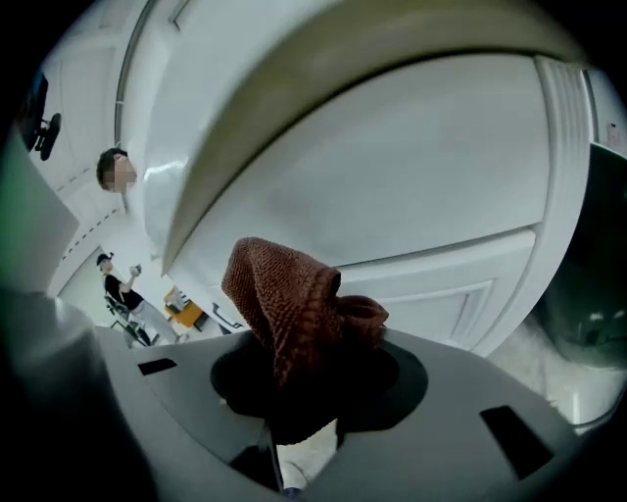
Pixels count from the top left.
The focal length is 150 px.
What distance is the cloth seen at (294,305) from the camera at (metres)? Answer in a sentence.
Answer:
The cloth seen at (294,305) has a depth from the camera of 0.065 m.
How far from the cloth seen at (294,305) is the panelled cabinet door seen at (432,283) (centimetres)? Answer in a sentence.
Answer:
From the panelled cabinet door seen at (432,283) to the cloth seen at (294,305) it is 10.9 cm.
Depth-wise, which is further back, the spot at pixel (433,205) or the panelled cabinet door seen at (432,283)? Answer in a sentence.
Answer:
Of the spot at pixel (433,205) and the panelled cabinet door seen at (432,283), the camera is farther from the panelled cabinet door seen at (432,283).
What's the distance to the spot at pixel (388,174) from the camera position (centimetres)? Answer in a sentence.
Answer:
Along the camera's viewing axis, the spot at pixel (388,174) is 6.6 cm out.
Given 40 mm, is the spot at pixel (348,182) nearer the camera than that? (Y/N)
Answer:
N
